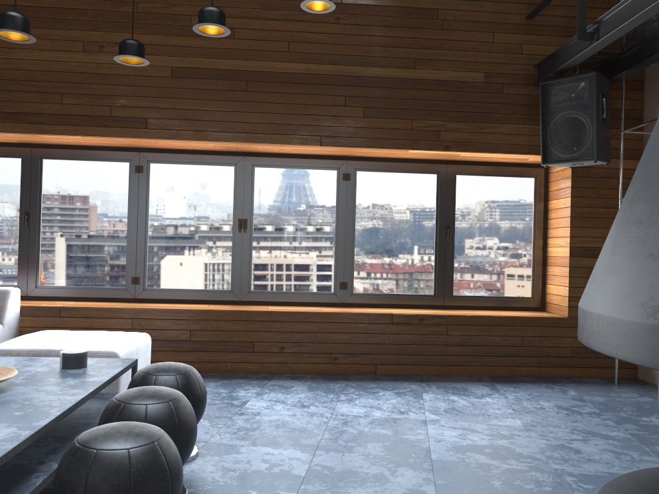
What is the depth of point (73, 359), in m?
2.855
